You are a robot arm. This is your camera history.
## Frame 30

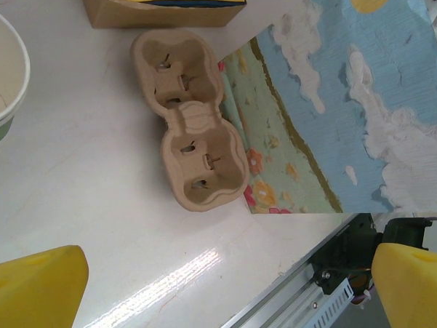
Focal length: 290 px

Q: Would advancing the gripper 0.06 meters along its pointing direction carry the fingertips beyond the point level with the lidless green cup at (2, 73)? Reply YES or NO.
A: NO
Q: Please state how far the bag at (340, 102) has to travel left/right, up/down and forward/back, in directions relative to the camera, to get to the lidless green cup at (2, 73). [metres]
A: left: 0.268, up: 0.016 and back: 0.034
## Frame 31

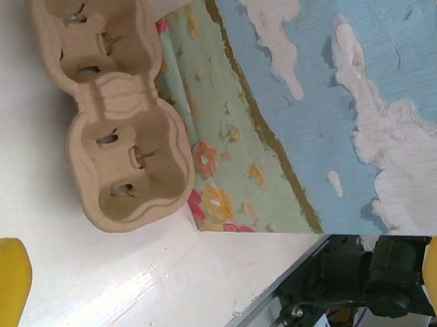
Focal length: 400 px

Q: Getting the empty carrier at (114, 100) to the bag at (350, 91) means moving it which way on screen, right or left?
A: right
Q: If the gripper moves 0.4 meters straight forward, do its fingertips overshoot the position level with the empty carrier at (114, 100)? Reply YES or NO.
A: YES
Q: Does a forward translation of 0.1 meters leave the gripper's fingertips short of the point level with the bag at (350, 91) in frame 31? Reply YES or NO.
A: YES
